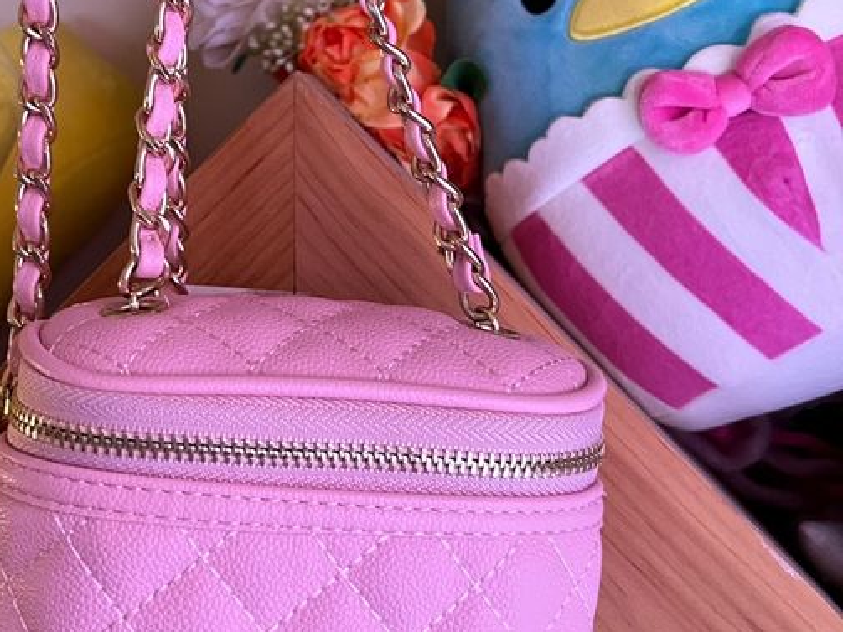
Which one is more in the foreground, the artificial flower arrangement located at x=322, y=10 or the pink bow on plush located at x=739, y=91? The pink bow on plush.
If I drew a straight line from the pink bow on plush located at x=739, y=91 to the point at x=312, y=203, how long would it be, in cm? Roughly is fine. Close to 17cm.
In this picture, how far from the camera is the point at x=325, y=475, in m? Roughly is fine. Close to 0.56m.
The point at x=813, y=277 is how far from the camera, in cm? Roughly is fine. 62cm or so.
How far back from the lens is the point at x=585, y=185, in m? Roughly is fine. Close to 0.65m.
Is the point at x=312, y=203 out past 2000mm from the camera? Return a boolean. false
